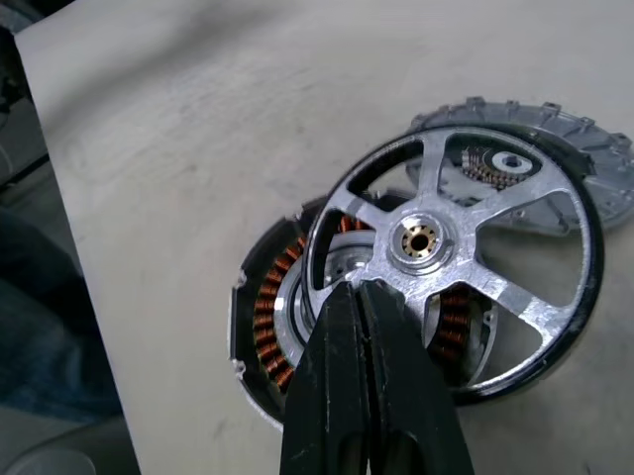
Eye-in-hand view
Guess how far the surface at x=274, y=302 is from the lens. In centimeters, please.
From the viewpoint of this photo, the surface at x=274, y=302 is 14.0 cm away.
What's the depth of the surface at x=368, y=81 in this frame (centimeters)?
The distance between the lens and the surface at x=368, y=81 is 23.0 cm.
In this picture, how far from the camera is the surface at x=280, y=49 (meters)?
Looking through the camera, the surface at x=280, y=49 is about 0.285 m away.
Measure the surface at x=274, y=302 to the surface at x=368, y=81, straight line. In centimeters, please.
Between the surface at x=274, y=302 and the surface at x=368, y=81, the distance is 15.3 cm.
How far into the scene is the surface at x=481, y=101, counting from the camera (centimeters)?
The surface at x=481, y=101 lies at roughly 17.3 cm from the camera.
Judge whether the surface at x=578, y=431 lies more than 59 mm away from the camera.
Yes.
